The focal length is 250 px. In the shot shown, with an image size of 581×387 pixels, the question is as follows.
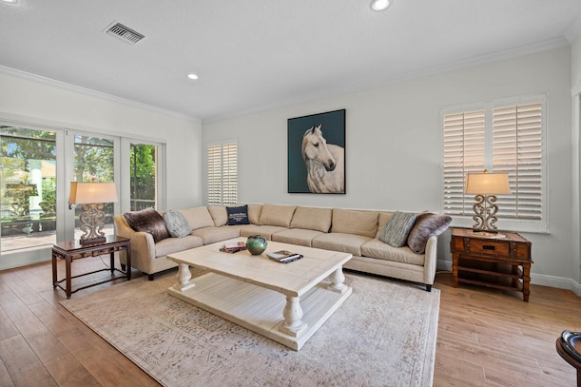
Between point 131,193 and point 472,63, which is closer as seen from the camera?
point 472,63

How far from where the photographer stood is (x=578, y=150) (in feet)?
8.80

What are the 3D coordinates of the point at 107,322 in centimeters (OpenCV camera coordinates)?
(-158, 112, 217)

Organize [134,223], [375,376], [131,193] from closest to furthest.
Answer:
[375,376] → [134,223] → [131,193]

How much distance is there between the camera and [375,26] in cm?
253

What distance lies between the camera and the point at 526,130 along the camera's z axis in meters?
2.99

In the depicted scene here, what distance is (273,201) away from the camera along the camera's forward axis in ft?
16.8

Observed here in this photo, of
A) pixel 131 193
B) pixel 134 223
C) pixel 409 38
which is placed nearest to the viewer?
pixel 409 38

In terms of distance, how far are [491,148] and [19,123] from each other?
6.43m

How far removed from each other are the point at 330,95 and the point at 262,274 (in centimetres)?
338

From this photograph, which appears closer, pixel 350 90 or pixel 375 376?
pixel 375 376

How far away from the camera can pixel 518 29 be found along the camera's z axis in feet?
8.61

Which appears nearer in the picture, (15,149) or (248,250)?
(248,250)

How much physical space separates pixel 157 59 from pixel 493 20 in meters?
3.76

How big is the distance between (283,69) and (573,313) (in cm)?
410

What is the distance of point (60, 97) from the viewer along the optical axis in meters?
3.92

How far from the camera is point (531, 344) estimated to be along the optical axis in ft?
6.28

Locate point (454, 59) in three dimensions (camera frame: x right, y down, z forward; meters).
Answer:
(2.10, -1.72, 3.24)

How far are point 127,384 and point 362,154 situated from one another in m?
3.79

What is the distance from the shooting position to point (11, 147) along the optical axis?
360cm

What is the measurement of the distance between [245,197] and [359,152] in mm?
2640

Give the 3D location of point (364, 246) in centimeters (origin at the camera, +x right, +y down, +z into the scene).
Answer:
(94, 67, 320)

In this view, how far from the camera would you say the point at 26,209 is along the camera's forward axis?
3.73 metres
